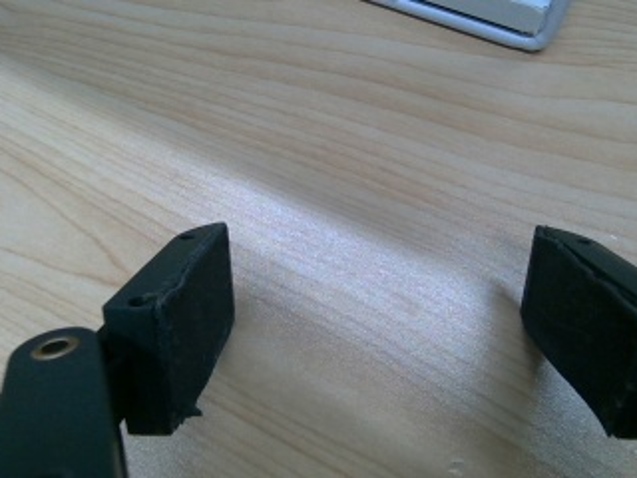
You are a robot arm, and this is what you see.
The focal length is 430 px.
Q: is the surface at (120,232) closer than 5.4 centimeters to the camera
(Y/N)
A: N
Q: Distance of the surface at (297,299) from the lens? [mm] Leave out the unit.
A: 107
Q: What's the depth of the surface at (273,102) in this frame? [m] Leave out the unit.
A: 0.138
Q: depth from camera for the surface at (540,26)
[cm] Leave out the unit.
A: 13.5
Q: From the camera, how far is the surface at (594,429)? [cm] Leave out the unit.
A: 9.0
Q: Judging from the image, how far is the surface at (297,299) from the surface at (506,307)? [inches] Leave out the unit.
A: 2.0
